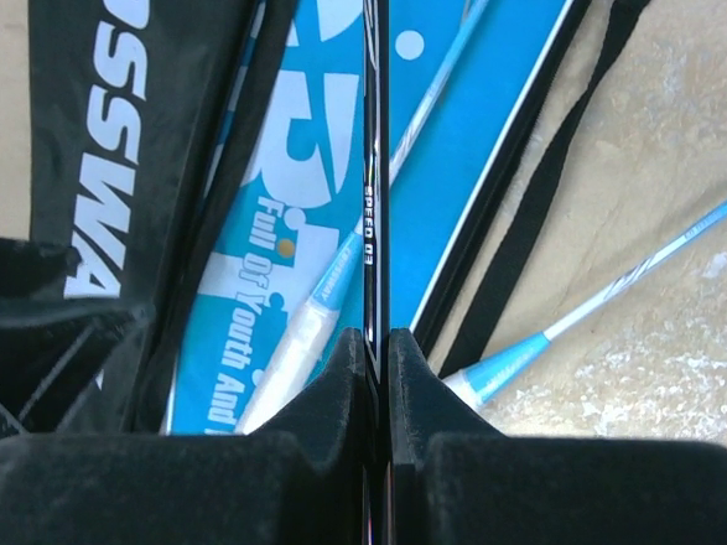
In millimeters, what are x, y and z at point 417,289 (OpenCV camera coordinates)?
(32, 10, 308)

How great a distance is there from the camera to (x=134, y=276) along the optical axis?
36.9 centimetres

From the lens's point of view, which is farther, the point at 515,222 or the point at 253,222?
the point at 253,222

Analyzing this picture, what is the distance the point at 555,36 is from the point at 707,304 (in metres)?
0.161

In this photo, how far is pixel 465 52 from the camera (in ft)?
0.946

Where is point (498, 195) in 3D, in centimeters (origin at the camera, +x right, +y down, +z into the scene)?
(7.5, -4.3, 29.6)

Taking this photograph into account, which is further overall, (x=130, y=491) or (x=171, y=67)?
(x=171, y=67)

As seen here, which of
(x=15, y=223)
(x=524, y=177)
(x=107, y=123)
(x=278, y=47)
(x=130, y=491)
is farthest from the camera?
(x=15, y=223)

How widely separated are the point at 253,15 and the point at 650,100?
0.231 metres

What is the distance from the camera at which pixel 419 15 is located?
0.971 feet

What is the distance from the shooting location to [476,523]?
31mm

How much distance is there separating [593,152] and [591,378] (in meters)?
0.124

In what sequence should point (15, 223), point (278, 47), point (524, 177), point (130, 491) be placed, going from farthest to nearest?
point (15, 223) → point (278, 47) → point (524, 177) → point (130, 491)

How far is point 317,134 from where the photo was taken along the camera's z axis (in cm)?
31.9

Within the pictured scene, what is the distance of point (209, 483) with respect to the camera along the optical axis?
0.033 meters

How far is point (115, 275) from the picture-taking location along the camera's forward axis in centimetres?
37.7

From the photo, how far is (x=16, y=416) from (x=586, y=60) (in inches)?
12.40

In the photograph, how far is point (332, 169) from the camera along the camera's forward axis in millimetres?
318

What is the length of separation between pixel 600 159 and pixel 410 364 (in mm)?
224

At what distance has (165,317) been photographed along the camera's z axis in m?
0.360

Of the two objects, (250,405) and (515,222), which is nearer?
(515,222)

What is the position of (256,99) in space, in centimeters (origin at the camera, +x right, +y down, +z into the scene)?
(-6.4, -10.5, 33.1)

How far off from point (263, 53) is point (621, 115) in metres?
0.208
